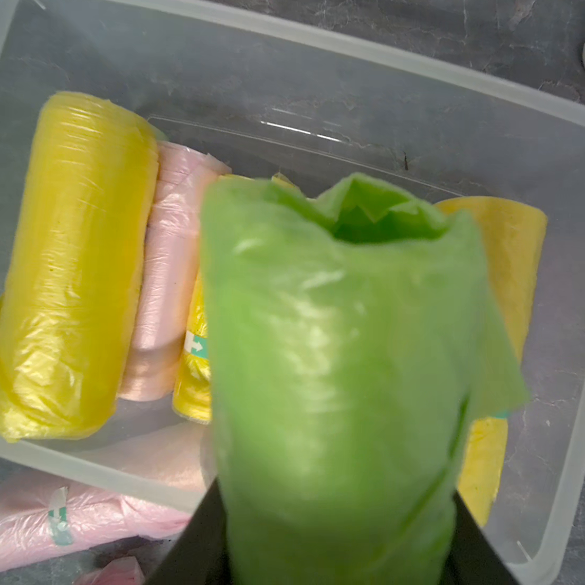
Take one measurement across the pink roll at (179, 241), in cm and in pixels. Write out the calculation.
Actual span: about 13.3 cm
Edges: (154, 399), (195, 151)
Span in the image = sqrt((195 - 154)^2 + (399 - 151)^2) = 251 px
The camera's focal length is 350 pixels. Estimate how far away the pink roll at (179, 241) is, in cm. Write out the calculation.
Distance = focal length * actual span / span in the image = 350 * 13.3 / 251 = 18.5 cm
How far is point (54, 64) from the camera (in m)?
0.184
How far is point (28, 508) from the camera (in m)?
0.196
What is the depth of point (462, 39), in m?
0.251
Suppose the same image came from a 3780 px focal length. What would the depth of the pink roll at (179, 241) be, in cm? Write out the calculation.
Distance = focal length * actual span / span in the image = 3780 * 13.3 / 251 = 200.3 cm
